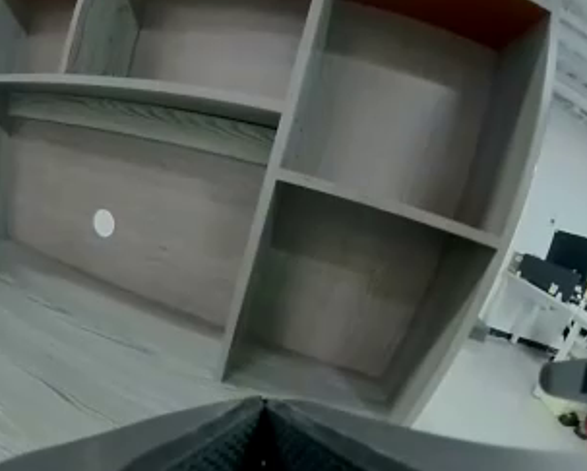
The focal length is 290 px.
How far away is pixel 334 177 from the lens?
0.412 metres

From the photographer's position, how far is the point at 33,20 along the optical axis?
39.4cm

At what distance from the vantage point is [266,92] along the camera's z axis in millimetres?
399

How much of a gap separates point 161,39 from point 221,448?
0.534m

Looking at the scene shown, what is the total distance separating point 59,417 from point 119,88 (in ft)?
1.217

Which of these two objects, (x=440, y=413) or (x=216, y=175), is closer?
(x=216, y=175)

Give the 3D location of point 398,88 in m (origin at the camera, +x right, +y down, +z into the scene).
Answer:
(0.147, -0.204, 0.382)

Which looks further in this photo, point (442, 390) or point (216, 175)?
point (442, 390)

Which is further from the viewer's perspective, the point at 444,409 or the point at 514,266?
the point at 514,266

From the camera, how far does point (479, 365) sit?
227.0 cm

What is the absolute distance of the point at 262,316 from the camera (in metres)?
0.460

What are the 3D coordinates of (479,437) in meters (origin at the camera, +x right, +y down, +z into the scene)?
(1.107, 1.131, 1.349)

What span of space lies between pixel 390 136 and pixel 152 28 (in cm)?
41.2

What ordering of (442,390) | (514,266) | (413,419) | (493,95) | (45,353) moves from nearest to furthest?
(45,353)
(413,419)
(493,95)
(442,390)
(514,266)

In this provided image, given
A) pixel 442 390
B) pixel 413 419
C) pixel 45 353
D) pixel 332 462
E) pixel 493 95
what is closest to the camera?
pixel 332 462

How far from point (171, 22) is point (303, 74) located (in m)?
0.298

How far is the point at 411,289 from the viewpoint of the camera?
43.0 centimetres

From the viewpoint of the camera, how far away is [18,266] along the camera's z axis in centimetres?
40.9

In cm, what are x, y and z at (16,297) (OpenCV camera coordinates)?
(-42.9, 9.2, 33.4)

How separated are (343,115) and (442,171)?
0.158 metres

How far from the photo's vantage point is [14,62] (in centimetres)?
39.8

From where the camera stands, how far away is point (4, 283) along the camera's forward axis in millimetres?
349

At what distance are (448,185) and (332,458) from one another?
0.412 m
